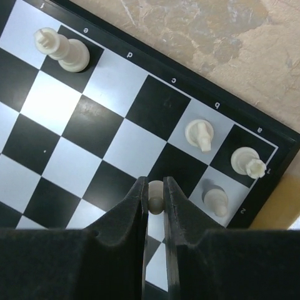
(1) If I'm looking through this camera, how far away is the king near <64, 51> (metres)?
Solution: 0.145 m
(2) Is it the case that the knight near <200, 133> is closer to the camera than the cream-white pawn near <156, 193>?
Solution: Nope
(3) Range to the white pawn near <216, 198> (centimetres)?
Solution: 17.7 cm
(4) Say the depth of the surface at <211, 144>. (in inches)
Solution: 6.9 in
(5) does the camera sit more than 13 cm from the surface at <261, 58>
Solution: Yep
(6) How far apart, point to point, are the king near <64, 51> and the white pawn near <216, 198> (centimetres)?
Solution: 12.7 cm
